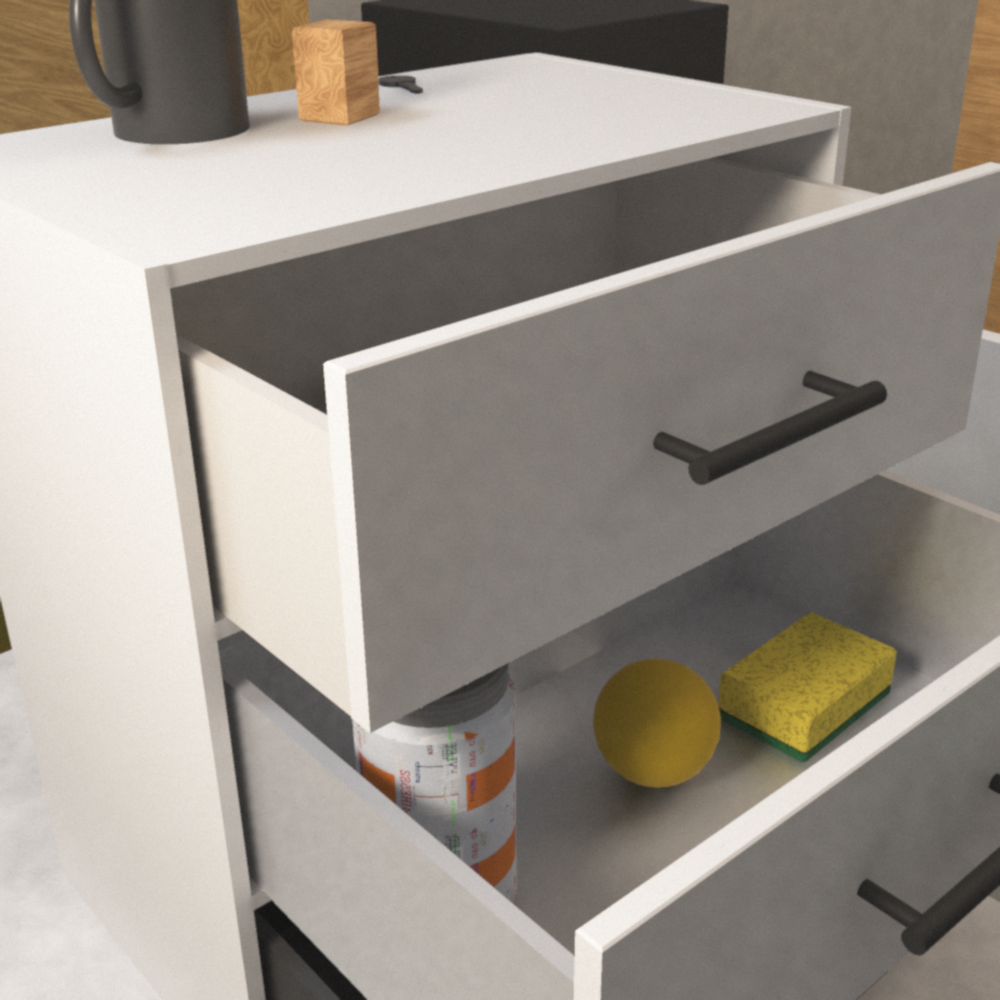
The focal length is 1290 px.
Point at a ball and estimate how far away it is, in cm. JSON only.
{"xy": [656, 722], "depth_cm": 64.8}
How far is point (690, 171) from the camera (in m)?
0.788
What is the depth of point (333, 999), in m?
0.616
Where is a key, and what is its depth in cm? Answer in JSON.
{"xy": [401, 83], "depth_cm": 78.0}
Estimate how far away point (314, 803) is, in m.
0.545
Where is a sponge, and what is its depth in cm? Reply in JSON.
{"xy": [806, 685], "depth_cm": 71.2}
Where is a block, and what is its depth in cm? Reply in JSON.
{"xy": [336, 71], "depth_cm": 67.5}
